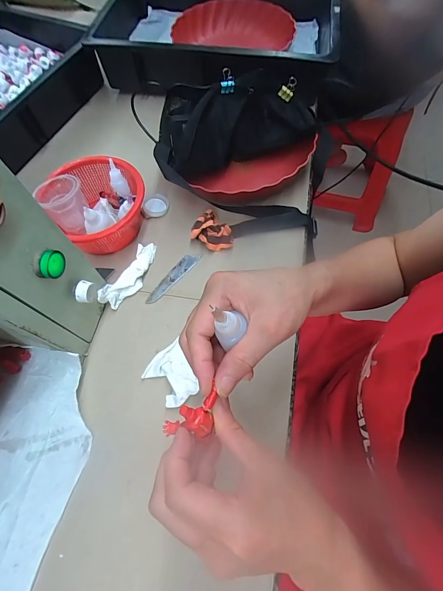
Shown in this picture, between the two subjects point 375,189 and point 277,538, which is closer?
point 277,538

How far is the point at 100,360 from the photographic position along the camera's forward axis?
40.0cm

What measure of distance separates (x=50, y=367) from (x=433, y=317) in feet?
1.32

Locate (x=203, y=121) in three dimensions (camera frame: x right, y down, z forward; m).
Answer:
(-0.026, -0.243, 0.438)

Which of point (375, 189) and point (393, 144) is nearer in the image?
point (393, 144)

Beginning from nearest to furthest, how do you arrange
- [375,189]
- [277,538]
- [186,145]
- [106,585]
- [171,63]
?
[277,538] → [106,585] → [186,145] → [171,63] → [375,189]

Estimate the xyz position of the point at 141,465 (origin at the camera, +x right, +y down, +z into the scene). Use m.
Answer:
(-0.093, 0.197, 0.363)

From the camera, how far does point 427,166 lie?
45.27 inches

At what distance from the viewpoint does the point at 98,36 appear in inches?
21.58

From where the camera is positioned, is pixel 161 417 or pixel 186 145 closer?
pixel 161 417

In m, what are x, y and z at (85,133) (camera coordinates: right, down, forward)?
(-0.281, -0.336, 0.648)

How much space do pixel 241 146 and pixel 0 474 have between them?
0.55 metres

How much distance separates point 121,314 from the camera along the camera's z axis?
0.43 metres

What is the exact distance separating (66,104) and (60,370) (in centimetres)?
50.0

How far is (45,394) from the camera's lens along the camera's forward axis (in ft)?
1.21

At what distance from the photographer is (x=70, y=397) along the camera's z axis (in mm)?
369

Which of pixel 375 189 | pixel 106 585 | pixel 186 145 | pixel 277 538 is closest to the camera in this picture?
pixel 277 538

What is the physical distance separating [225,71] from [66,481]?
561 mm

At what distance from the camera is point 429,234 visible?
0.32m

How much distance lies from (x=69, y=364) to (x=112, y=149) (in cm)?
51.9

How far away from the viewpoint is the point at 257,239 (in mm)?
478

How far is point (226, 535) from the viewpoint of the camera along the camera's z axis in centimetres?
16.5

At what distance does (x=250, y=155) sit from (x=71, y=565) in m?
0.59
